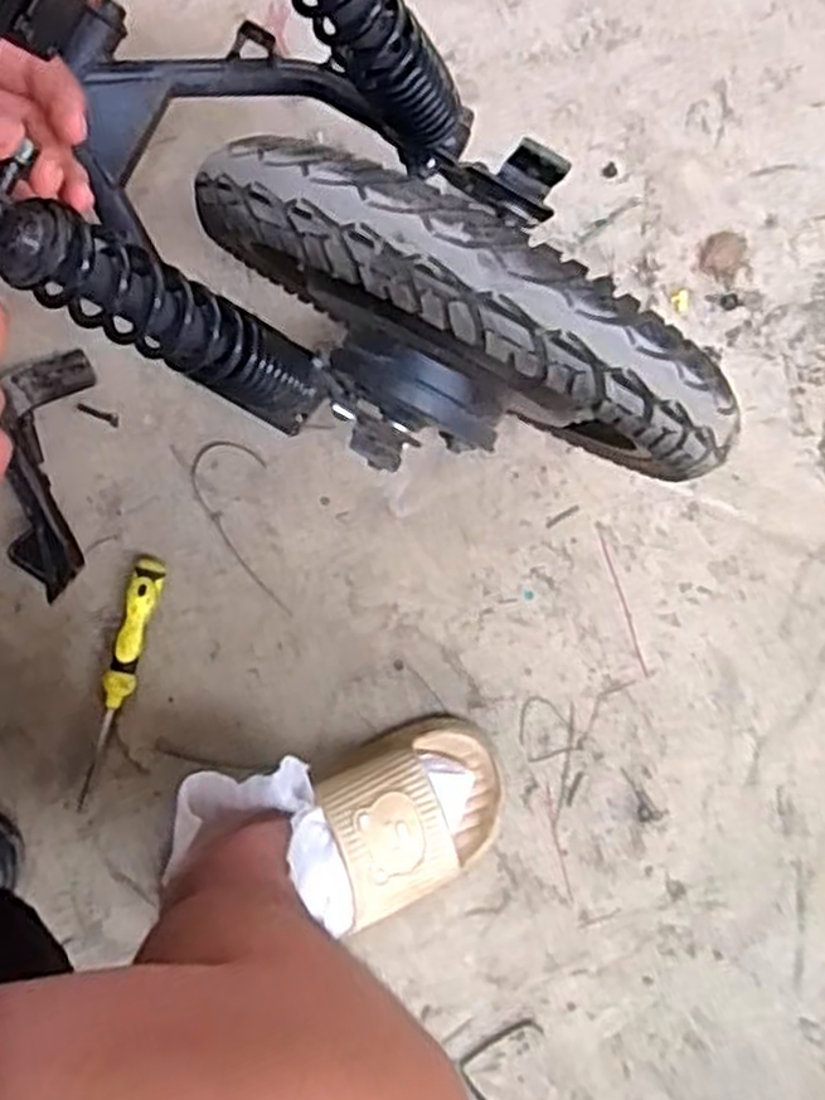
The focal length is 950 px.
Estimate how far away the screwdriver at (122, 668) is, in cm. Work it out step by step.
Edge pixels: (146, 555), (81, 810)
Actual size parallel to the image plane ≈ 22.2 cm
Size in the image = √((146 - 81)² + (810 - 555)²) = 263 px
Distance from the camera = focal length · actual size / size in the image = 950 · 22.2 / 263 = 80.2 cm
